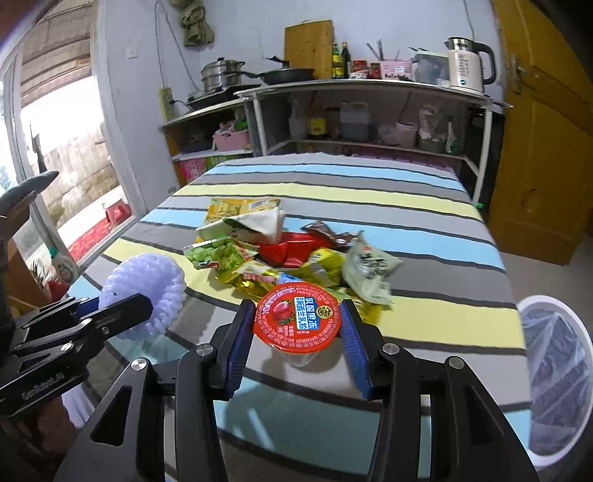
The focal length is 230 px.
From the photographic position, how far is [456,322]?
0.485ft

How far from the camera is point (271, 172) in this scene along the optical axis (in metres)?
0.444

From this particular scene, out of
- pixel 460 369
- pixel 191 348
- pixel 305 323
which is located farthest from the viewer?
pixel 191 348

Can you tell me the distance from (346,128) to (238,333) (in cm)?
121.4

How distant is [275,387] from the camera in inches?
5.30

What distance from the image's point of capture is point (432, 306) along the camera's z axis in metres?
0.166

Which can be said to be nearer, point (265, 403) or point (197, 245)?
point (265, 403)

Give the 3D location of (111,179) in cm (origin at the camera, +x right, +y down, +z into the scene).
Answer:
(-326.4, -123.9, 294.0)

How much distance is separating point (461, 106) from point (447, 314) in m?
1.260

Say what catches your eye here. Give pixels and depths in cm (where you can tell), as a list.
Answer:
- strawberry jelly cup (297, 315): 11.3 cm
- lined bin (556, 375)

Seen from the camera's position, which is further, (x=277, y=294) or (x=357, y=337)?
(x=277, y=294)

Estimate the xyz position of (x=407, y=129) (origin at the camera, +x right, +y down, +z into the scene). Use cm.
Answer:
(55.6, -59.6, 92.1)

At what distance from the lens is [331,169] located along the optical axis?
0.418 metres

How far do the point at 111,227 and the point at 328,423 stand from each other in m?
2.285

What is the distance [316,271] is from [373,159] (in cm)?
36.3

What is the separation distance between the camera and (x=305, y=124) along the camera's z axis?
3.706 ft

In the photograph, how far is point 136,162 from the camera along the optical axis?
106.0 centimetres

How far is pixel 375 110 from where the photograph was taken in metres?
1.036
